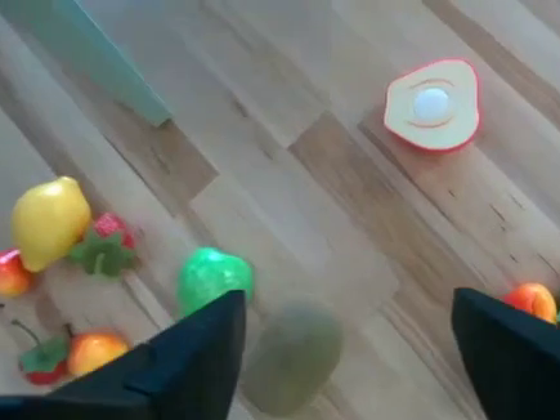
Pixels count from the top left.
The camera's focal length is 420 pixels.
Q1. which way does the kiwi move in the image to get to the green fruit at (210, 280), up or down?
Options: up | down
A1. up

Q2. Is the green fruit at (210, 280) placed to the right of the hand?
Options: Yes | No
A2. No

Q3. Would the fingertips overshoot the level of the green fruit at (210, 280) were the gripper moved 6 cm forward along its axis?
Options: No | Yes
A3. No

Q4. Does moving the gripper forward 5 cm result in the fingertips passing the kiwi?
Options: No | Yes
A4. No

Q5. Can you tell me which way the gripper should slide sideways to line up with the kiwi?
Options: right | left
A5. left

